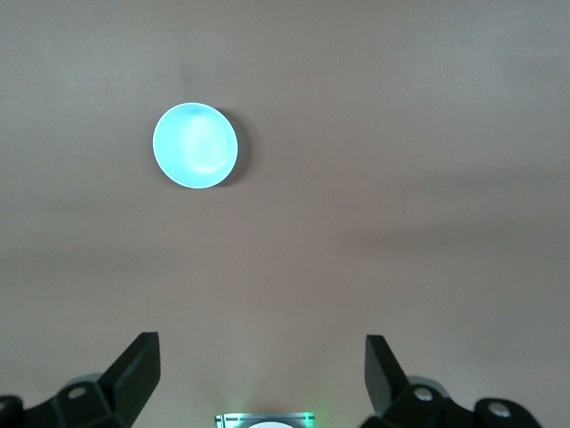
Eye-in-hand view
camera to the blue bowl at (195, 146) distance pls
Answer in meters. 0.537 m
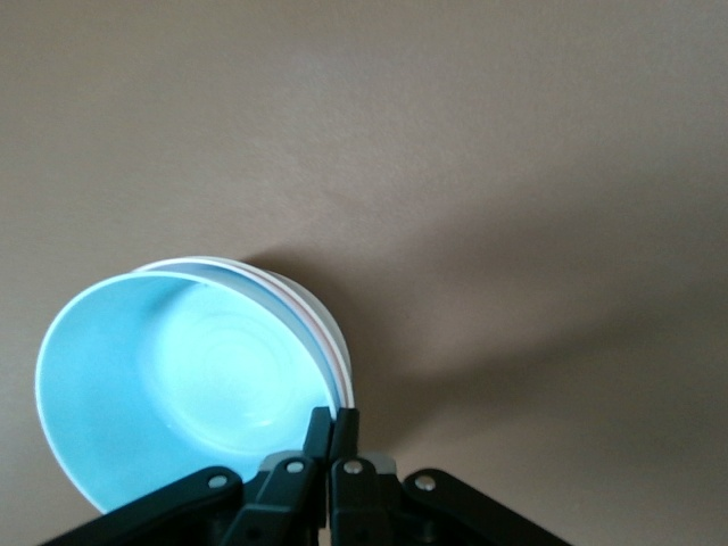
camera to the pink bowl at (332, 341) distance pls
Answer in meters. 0.171 m
